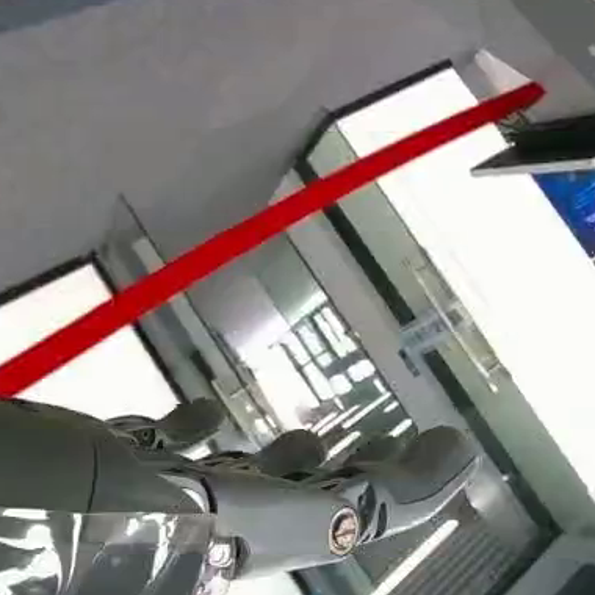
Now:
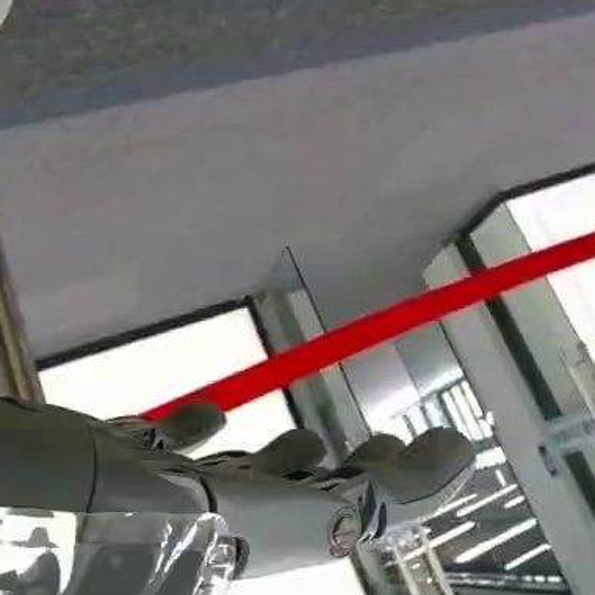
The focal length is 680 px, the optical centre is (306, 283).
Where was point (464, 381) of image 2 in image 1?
[328, 302]
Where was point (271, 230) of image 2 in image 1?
[100, 181]
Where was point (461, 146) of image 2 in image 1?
[280, 71]
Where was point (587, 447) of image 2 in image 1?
[440, 344]
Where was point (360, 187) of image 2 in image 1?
[185, 124]
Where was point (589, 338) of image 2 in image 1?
[429, 244]
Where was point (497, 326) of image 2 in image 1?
[346, 245]
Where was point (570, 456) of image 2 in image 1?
[427, 355]
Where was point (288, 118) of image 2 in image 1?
[90, 60]
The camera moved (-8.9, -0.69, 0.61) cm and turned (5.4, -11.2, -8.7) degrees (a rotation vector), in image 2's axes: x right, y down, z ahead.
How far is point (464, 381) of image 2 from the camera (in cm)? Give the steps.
In image 1: (328, 302)
Lens distortion: small
Without the rotation = (328, 302) rotated by (-5.4, 11.2, 8.7) degrees = (456, 381)
Shift in x = 456 - 464 = -8 px, too small to triangulate
Depth ≈ 487.1 cm
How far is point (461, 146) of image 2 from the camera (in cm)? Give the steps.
In image 1: (280, 71)
Lens distortion: small
Without the rotation = (280, 71) rotated by (-5.4, 11.2, 8.7) degrees = (440, 145)
Shift in x = 440 - 461 = -21 px
Pixels from centre = 440 - 306 = 134 px
Depth = (focal length × move right - pixels from centre × move ahead) / shift = (680 × (-8.9) - 134 × 0.61) / (-21) = (-6052 - 81.74) / (-21) = -6133.74 / (-21) = 292.1 cm
